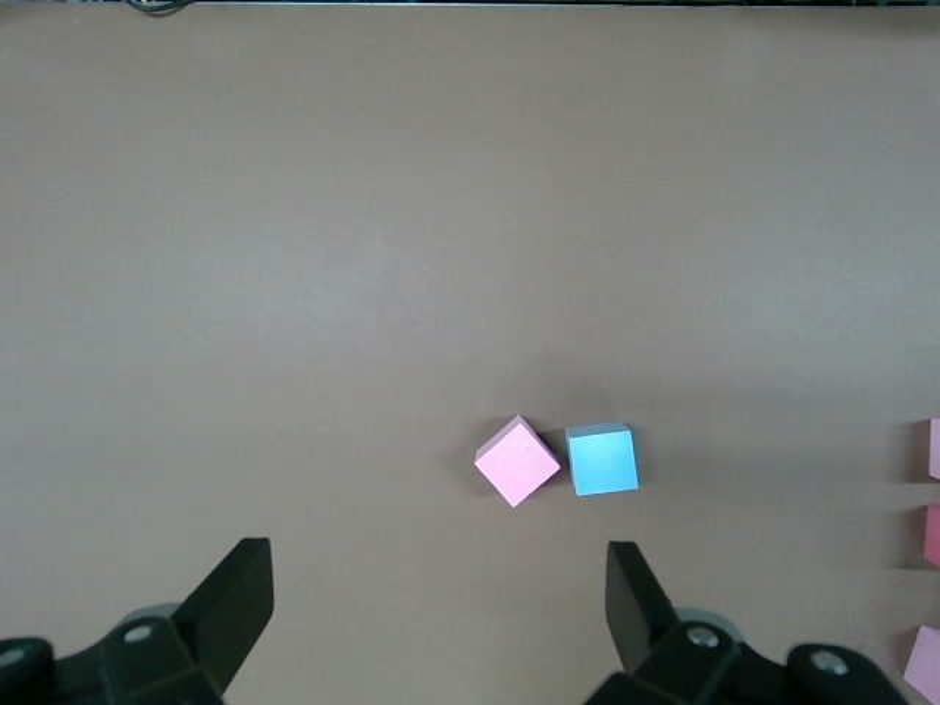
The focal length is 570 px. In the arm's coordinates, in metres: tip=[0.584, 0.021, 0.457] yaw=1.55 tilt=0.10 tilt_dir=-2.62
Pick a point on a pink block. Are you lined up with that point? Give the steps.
Pink block: at (517, 460)
Spot straight below the gripper: (487, 412)
Offset right in the picture ≈ 0.031 m
Offset up in the picture ≈ -0.041 m
Picture right, in the arm's axes = (cos(yaw), sin(yaw)) = (cos(1.55), sin(1.55)) = (0.021, 1.000)
Picture up, in the arm's axes = (-sin(yaw), cos(yaw)) = (-1.000, 0.021)
Move = offset right · picture right + offset up · picture up = 0.031 · (0.021, 1.000) + (-0.041) · (-1.000, 0.021) = (0.042, 0.030) m
Goal = tip + move = (0.584, 0.021) + (0.042, 0.030) = (0.626, 0.051) m
Distance to move = √(0.042² + 0.030²) = 0.052 m
Lined up (within 0.02 m)? 0.052 ≥ 0.02, so no
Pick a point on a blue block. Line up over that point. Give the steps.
Blue block: at (602, 460)
Spot straight below the gripper: (487, 412)
Offset right in the picture ≈ 0.116 m
Offset up in the picture ≈ -0.043 m
Picture right, in the arm's axes = (cos(yaw), sin(yaw)) = (cos(1.55), sin(1.55)) = (0.021, 1.000)
Picture up, in the arm's axes = (-sin(yaw), cos(yaw)) = (-1.000, 0.021)
Move = offset right · picture right + offset up · picture up = 0.116 · (0.021, 1.000) + (-0.043) · (-1.000, 0.021) = (0.045, 0.115) m
Goal = tip + move = (0.584, 0.021) + (0.045, 0.115) = (0.629, 0.136) m
Distance to move = √(0.045² + 0.115²) = 0.123 m
Lined up to begin with (within 0.02 m)? 0.123 ≥ 0.02, so no
